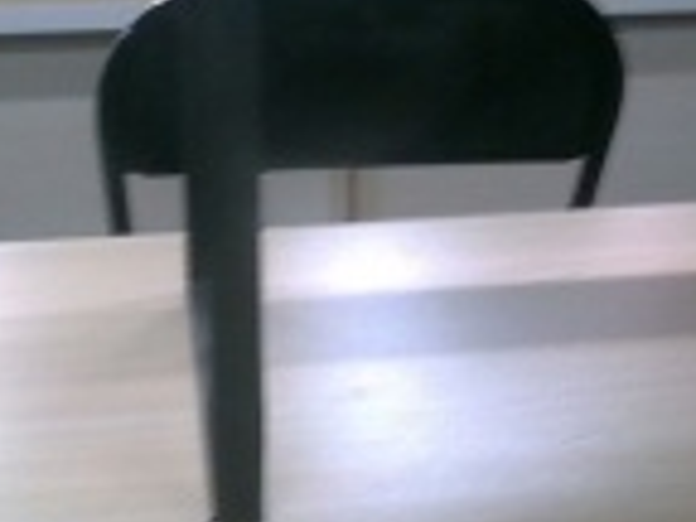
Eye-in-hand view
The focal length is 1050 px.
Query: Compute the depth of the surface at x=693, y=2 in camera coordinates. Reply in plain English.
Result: I'd say 161.8 cm.
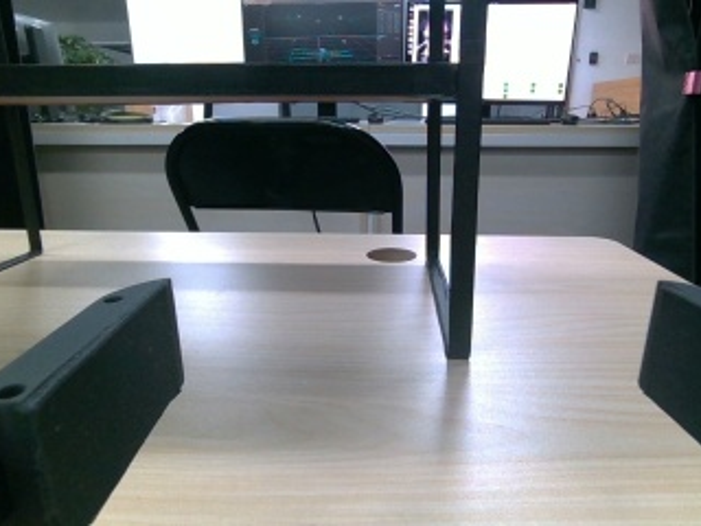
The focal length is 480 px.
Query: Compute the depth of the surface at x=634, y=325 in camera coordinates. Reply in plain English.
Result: I'd say 34.0 cm.
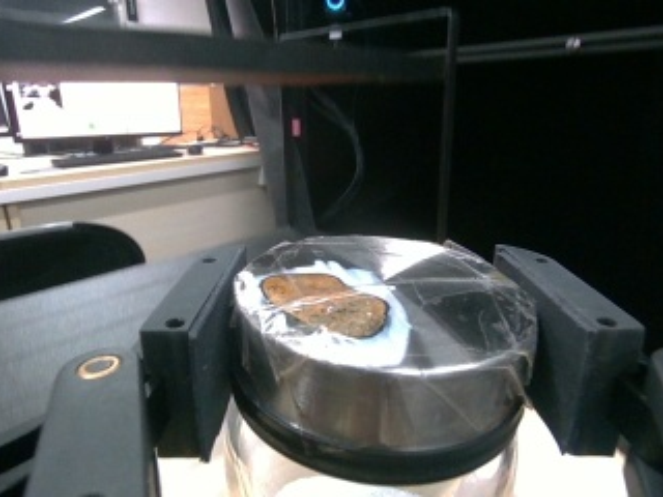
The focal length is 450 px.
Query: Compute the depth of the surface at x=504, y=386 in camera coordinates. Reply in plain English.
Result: I'd say 7.0 cm.
